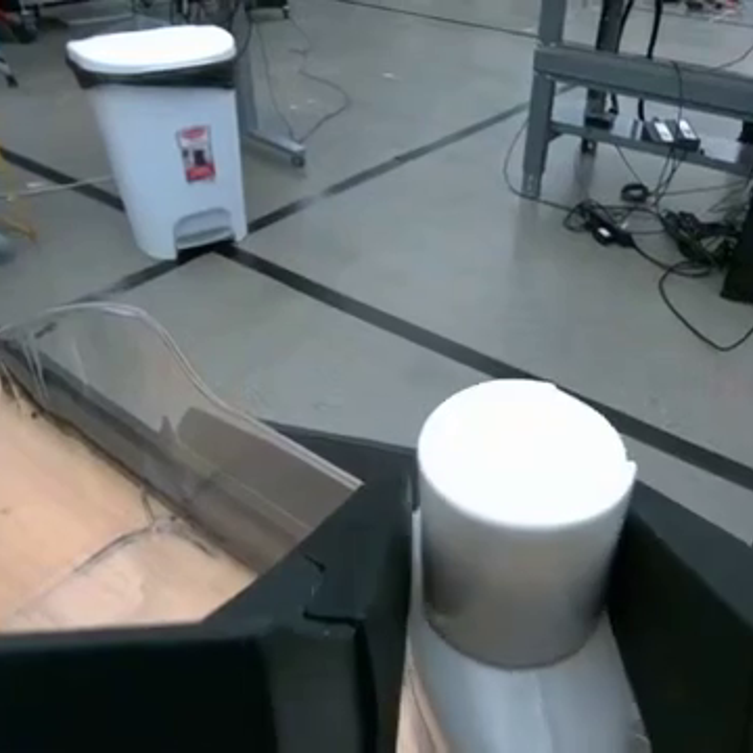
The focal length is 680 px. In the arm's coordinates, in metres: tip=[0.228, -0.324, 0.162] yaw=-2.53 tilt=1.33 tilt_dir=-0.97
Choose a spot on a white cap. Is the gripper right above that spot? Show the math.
White cap: at (523, 482)
Where the gripper would land: below the picture
Error right in the picture ≈ -0.003 m
Error up in the picture ≈ -0.025 m (measured parallel to the ground, though from here the point appears above the landing spot)
Picture right, in the arm's axes = (cos(yaw), sin(yaw)) = (cos(-2.53), sin(-2.53)) = (-0.819, -0.574)
Picture up, in the arm's axes = (-sin(yaw), cos(yaw)) = (0.574, -0.819)
Move = error right × picture right + error up × picture up = -0.003 × (-0.819, -0.574) + (-0.025) × (0.574, -0.819) = (-0.012, 0.022) m
Target = tip + move = (0.228, -0.324) + (-0.012, 0.022) = (0.216, -0.302) m
Length of the move = √((-0.012)² + 0.022²) = 0.025 m
Lined up (within 0.02 m)? 0.025 ≥ 0.02, so no
